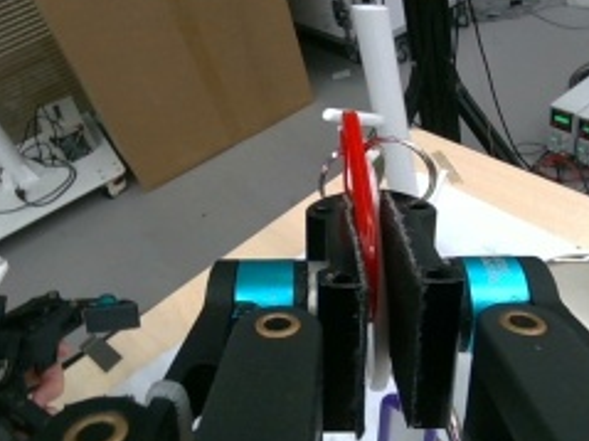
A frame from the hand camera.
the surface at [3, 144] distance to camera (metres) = 1.9
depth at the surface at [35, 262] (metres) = 1.8
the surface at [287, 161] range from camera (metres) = 1.8
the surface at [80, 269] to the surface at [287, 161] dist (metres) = 0.7
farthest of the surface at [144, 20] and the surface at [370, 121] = surface at [144, 20]
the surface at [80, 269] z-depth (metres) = 1.7
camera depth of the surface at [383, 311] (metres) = 0.1
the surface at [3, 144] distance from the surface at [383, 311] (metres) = 2.0
